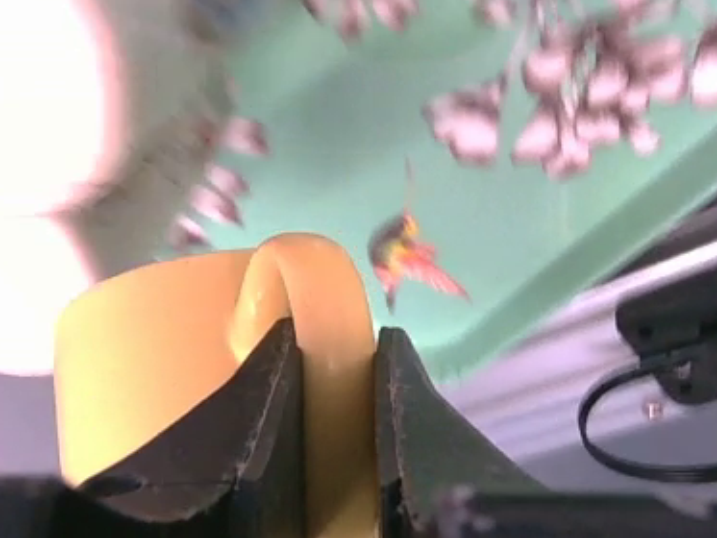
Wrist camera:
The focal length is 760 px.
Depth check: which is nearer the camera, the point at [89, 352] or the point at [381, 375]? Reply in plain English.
Out of the point at [89, 352] and the point at [381, 375], closest to the camera is the point at [381, 375].
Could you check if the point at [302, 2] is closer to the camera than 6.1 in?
No.
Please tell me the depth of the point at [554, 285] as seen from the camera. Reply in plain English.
The camera sees the point at [554, 285] at a depth of 12.5 in.
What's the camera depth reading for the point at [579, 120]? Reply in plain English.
Looking through the camera, the point at [579, 120] is about 10.7 in away.
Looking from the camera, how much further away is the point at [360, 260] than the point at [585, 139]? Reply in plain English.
In this image, the point at [360, 260] is behind the point at [585, 139] by roughly 2.4 in.
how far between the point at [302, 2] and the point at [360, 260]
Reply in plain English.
The distance of the point at [302, 2] from the point at [360, 260] is about 4.6 in.
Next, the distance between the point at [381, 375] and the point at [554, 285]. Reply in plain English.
Measured in 3D, the distance from the point at [381, 375] to the point at [554, 285] is 8.6 in.
